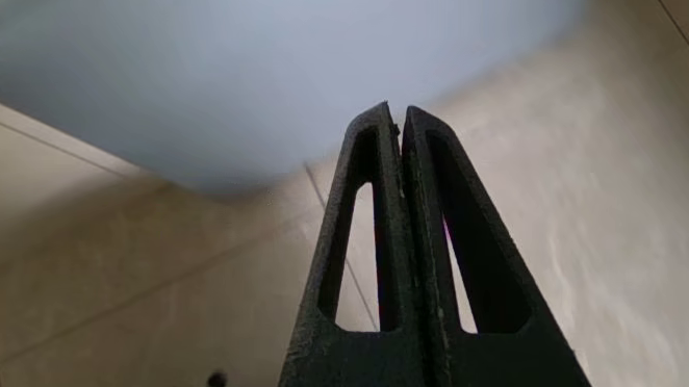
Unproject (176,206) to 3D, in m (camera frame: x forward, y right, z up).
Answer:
(1.100, -0.274, -0.019)

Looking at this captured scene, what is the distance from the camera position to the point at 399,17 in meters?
0.738

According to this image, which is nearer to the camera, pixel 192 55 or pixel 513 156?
pixel 192 55

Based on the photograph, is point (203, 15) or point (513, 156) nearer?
point (203, 15)

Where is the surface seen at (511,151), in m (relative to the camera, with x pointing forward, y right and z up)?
(1.024, 0.255, 0.066)

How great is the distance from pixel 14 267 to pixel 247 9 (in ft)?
2.564

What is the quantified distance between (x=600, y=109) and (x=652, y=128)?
3.06 inches

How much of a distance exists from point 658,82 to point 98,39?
80.5cm

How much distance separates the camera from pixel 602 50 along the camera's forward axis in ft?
3.340

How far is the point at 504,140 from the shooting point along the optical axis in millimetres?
1029

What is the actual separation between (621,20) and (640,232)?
1.077 feet

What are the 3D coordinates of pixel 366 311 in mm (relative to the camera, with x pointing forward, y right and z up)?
(1000, 33, -171)

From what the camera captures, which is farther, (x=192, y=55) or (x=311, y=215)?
(x=311, y=215)

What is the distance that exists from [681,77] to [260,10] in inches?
27.02

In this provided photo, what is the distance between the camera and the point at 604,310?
3.124ft

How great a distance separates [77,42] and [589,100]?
75.3 cm

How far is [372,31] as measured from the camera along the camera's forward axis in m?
0.739

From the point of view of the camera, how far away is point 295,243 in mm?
1049

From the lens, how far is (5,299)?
45.19 inches

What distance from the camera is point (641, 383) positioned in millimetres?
922

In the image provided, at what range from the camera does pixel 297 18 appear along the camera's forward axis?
651mm
